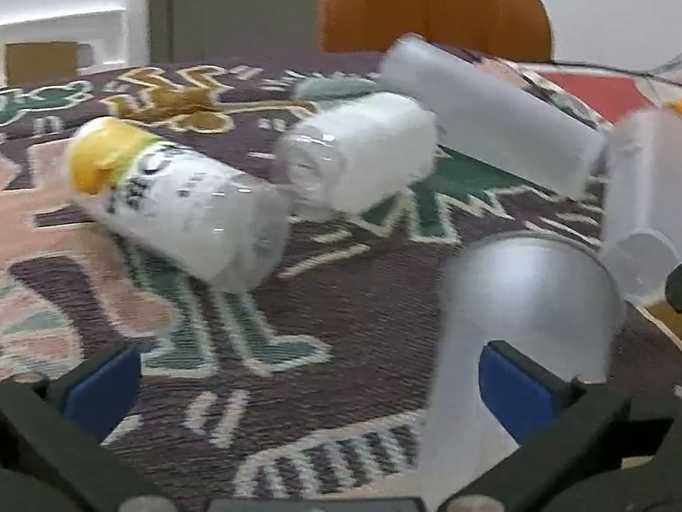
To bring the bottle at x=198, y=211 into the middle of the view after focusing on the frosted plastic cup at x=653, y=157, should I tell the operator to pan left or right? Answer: Left
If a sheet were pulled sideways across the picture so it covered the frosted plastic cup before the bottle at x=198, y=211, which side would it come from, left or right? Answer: Right
